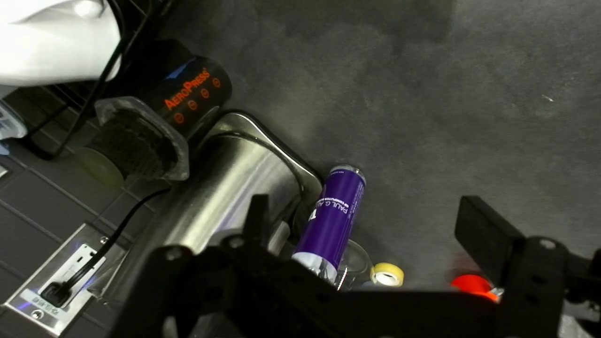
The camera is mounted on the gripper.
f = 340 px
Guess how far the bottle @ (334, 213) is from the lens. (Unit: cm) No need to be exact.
36cm.
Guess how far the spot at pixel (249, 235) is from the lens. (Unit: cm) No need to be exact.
12cm.
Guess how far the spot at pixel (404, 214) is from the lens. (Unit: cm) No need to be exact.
44cm.
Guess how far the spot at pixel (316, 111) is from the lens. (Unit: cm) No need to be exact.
38cm.
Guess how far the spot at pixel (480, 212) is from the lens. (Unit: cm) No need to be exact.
14cm.
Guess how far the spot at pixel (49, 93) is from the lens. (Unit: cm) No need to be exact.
47cm.
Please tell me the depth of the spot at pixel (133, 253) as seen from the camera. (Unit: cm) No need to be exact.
35cm.
